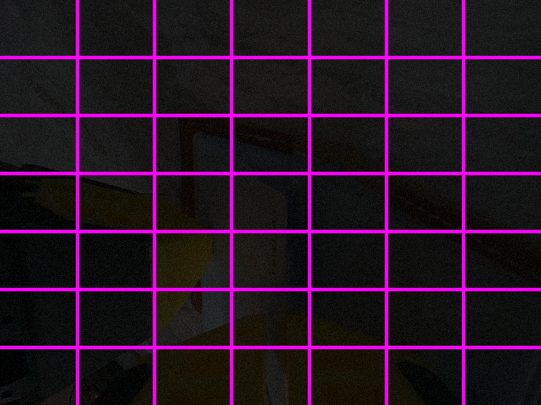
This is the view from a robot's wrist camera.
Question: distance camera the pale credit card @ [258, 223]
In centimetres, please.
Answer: 10 cm

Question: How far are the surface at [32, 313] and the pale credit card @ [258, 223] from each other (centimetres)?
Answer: 7 cm

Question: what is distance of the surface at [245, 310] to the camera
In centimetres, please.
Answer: 11 cm

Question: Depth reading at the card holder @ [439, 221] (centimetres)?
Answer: 8 cm

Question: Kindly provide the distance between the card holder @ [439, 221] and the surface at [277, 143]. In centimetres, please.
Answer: 6 cm

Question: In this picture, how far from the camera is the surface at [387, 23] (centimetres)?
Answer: 8 cm

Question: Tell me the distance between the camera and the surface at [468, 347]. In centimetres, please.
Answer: 7 cm

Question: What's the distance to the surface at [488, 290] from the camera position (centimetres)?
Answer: 7 cm

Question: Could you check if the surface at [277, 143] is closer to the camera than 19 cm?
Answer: yes

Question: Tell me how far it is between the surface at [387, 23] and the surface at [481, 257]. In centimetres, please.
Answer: 6 cm

